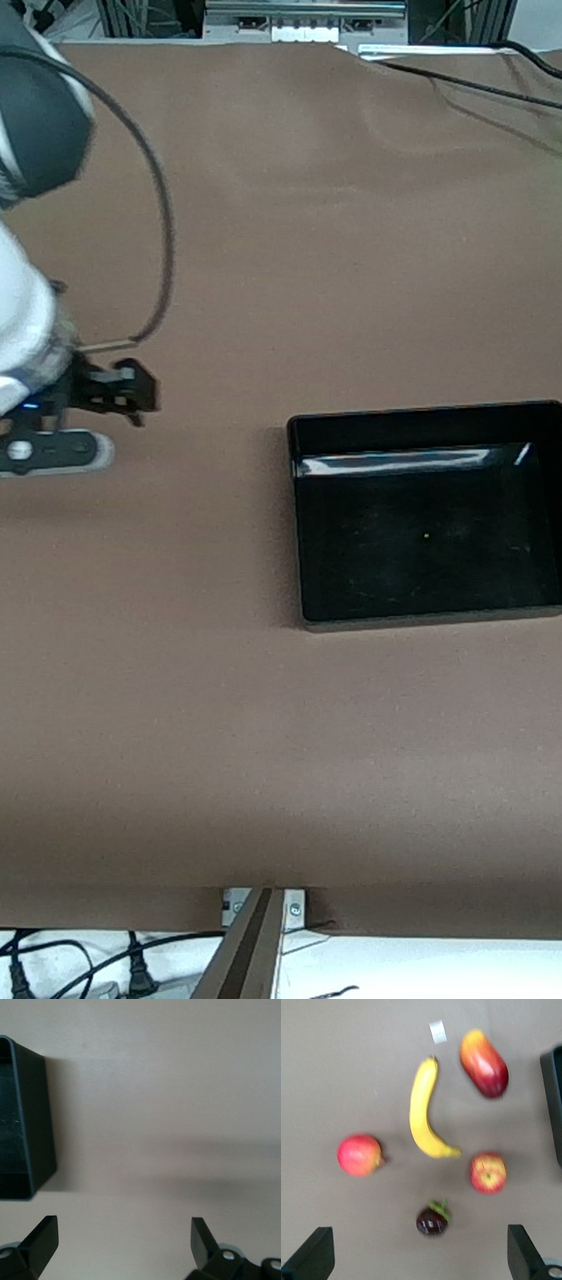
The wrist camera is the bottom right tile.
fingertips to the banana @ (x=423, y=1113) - 37.5 centimetres
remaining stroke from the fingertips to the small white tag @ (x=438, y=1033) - 38.6 centimetres
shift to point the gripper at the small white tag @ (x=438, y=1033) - 0.6 centimetres right, 18.8 centimetres up
